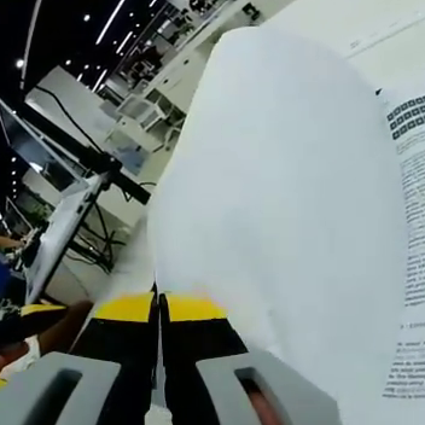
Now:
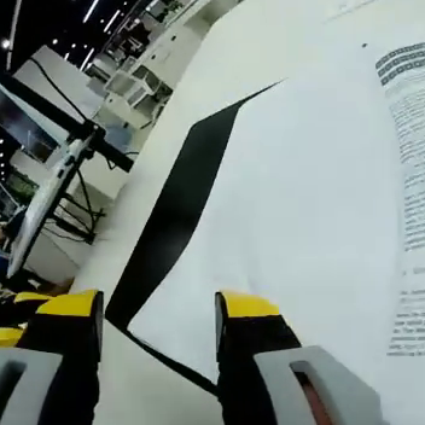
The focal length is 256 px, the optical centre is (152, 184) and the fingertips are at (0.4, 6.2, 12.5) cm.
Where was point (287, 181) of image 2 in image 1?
[297, 222]
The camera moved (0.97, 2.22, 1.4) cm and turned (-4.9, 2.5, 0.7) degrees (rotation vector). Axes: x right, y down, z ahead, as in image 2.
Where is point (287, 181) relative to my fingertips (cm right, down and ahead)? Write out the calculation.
In image 1: (297, 222)
Lens distortion: too large to triangulate
Estimated depth ≈ 17.8 cm
Right of the camera ≈ 10.4 cm
Down from the camera ≈ -0.2 cm
From the fingertips = (right, down, depth) - fingertips = (10.4, -0.2, 17.8) - (0.4, 6.2, 12.5) = (10.0, -6.4, 5.3) cm
Would closing now pinch that exact spot? no
